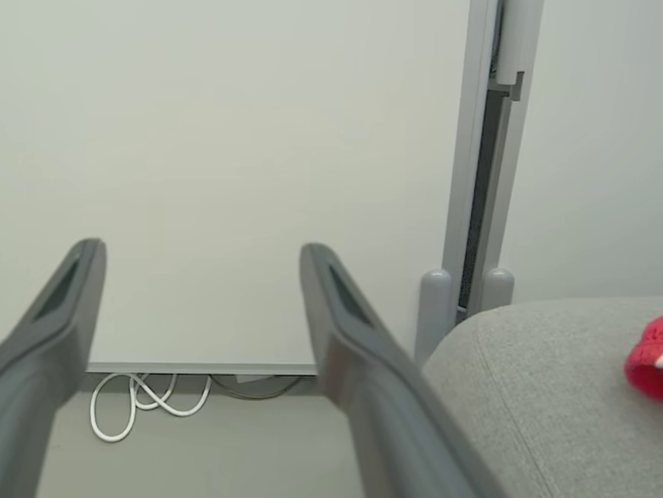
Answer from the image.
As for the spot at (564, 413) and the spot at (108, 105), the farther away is the spot at (108, 105).
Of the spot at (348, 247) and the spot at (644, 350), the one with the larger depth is the spot at (348, 247).
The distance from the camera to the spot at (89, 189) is 25in.
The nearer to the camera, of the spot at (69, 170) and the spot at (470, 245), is the spot at (69, 170).
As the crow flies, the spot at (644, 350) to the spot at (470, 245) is 17in.
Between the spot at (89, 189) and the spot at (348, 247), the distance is 15in.
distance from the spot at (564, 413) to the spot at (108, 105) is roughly 22in
